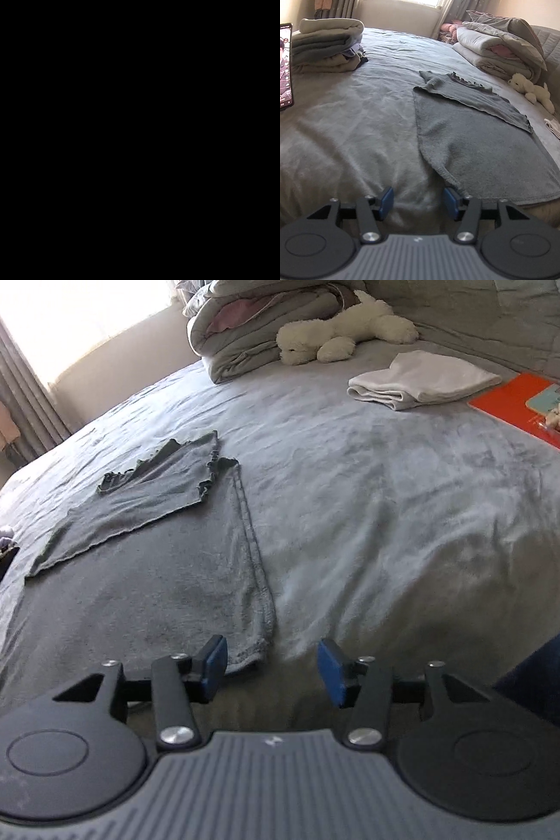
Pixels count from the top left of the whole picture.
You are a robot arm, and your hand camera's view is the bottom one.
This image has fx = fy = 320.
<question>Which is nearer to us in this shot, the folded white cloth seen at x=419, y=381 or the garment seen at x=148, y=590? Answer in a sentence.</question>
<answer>Measured from the camera, the closer of the folded white cloth seen at x=419, y=381 and the garment seen at x=148, y=590 is the garment.</answer>
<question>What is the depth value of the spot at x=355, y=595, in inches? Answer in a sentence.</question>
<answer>The z-distance from the camera to the spot at x=355, y=595 is 7.4 in.</answer>
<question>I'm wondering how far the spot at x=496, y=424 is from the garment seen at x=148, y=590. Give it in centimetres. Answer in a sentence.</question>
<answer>The distance of the garment seen at x=148, y=590 from the spot at x=496, y=424 is about 37.9 cm.</answer>
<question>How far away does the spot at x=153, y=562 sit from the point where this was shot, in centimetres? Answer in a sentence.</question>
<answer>The estimated depth of the spot at x=153, y=562 from the camera is 28.0 cm.</answer>
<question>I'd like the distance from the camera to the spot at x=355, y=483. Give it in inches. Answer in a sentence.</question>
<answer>The z-distance from the camera to the spot at x=355, y=483 is 10.3 in.</answer>
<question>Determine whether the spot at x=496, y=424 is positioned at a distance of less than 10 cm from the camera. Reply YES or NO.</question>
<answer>NO</answer>
